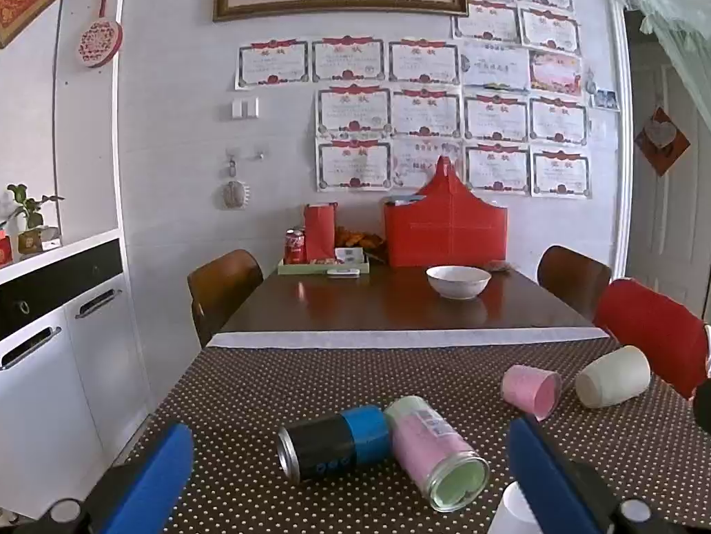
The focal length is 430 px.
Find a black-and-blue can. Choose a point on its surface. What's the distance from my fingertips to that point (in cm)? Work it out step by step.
Where the fingertips would meet: pixel (346, 416), depth ≈ 13.1 cm
Black-and-blue can: pixel (335, 442), depth ≈ 42.4 cm
Forward = object depth - fingertip depth = 42.4 - 13.1 = 29.3 cm
Right of the fingertips ≈ -1.3 cm
Down from the fingertips ≈ 10.6 cm
Straight-line distance = √(forward² + right² + down²) = √(29.3² + (-1.3)² + 10.6²) = 31.2 cm
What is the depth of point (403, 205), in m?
1.358
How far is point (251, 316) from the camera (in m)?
0.971
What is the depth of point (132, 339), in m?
1.674
